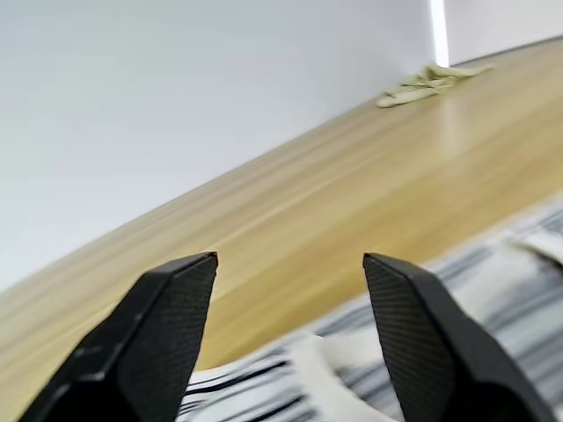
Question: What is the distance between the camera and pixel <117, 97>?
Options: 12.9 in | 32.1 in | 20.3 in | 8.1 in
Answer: 20.3 in

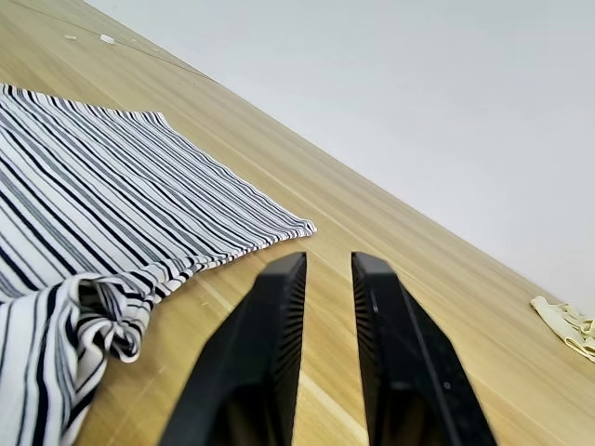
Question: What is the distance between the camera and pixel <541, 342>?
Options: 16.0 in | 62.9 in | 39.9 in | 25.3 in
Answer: 16.0 in

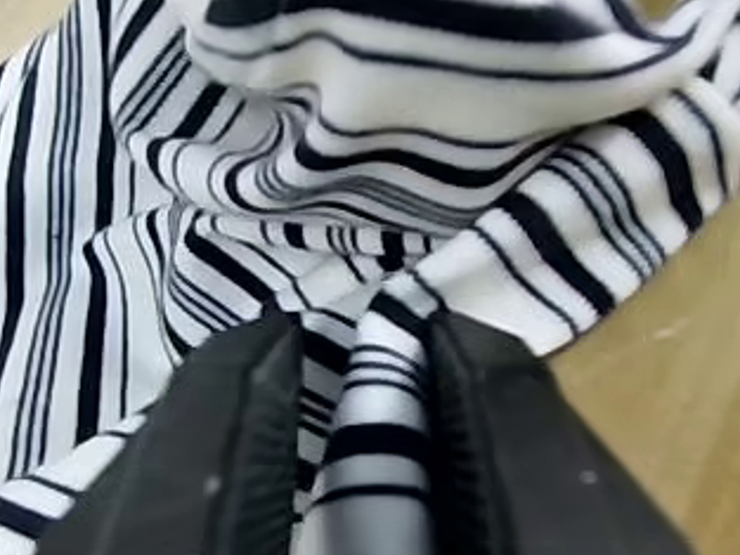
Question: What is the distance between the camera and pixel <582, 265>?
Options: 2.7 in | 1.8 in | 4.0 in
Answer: 4.0 in

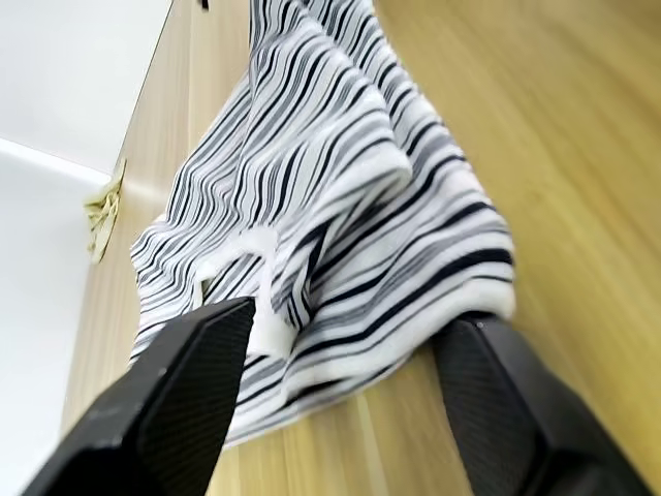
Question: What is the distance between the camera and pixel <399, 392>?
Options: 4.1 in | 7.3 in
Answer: 4.1 in

